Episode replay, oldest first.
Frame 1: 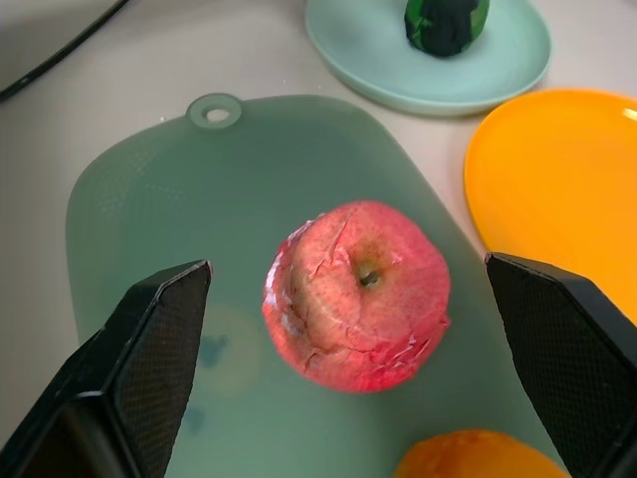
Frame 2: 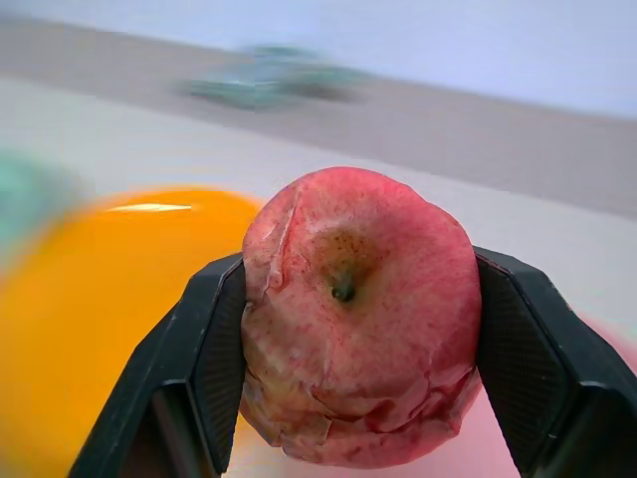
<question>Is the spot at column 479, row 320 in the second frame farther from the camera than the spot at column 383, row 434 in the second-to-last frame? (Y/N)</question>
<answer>N</answer>
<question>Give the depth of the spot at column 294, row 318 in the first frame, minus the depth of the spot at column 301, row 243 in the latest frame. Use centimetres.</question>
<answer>6.9cm</answer>
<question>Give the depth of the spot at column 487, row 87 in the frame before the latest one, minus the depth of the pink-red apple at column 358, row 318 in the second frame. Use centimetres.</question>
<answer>21.9cm</answer>
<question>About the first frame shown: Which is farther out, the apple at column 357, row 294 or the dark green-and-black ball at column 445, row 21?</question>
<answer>the dark green-and-black ball</answer>
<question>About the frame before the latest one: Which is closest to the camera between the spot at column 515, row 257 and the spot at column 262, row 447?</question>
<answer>the spot at column 515, row 257</answer>
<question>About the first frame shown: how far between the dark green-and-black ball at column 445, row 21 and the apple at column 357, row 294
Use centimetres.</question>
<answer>25.1cm</answer>
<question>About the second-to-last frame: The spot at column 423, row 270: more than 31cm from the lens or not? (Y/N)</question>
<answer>N</answer>
